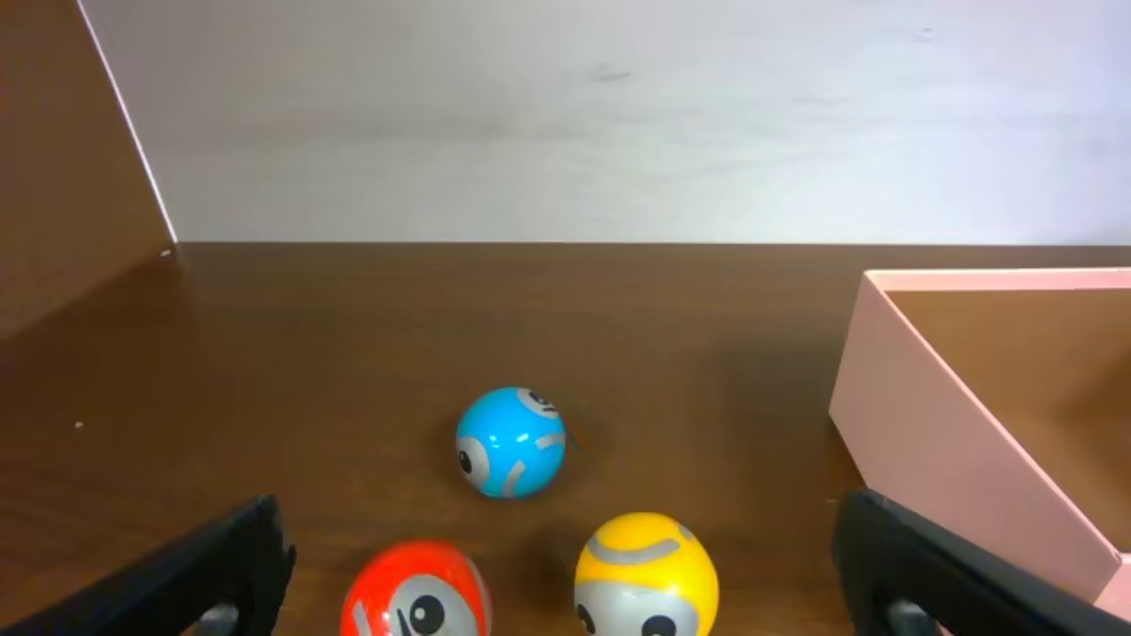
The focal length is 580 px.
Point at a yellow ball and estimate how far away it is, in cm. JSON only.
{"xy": [645, 575], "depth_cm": 21.5}
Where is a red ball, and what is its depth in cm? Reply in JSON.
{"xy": [416, 592], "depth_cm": 20.8}
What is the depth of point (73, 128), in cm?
56.3
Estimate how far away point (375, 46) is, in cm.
55.8
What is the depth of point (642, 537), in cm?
23.1
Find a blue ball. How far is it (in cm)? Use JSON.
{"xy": [513, 440], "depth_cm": 29.3}
